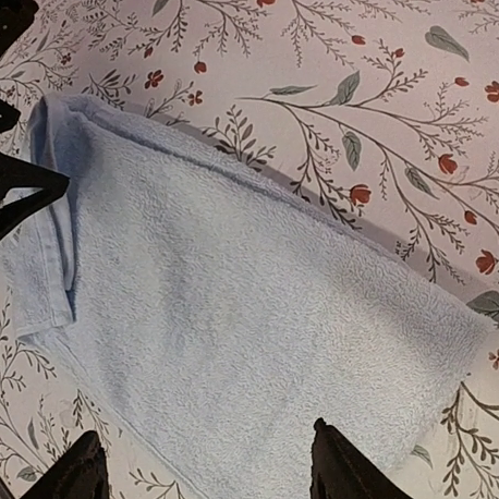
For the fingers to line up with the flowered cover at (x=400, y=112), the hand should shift 0.11 m right.
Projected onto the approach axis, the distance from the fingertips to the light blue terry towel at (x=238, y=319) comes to 0.10 m.
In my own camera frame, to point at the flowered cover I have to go up.
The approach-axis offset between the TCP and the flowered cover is 0.13 m.
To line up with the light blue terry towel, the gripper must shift right.
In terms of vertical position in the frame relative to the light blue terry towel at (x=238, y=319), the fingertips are further down.
